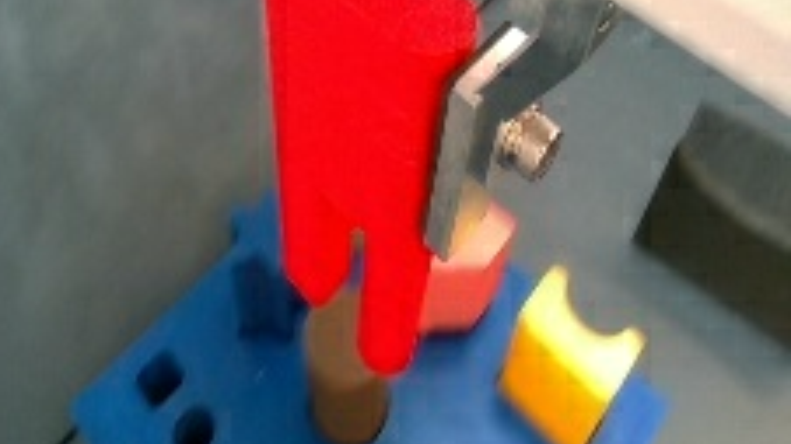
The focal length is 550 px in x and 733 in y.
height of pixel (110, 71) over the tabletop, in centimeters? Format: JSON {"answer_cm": 9.9}
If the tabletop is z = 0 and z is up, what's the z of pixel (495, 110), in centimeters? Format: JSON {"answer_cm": 24.5}
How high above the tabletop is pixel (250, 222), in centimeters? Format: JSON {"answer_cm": 9.9}
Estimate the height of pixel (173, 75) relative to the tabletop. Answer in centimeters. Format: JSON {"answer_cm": 8.3}
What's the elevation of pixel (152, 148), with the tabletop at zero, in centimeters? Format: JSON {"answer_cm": 6.6}
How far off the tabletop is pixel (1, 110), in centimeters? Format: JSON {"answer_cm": 11.1}
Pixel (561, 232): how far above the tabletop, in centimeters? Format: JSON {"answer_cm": 0.0}
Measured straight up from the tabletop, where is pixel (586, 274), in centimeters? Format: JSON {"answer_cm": 0.0}
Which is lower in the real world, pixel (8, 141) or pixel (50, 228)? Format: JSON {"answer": "pixel (50, 228)"}
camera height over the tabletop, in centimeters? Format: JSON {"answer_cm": 31.7}
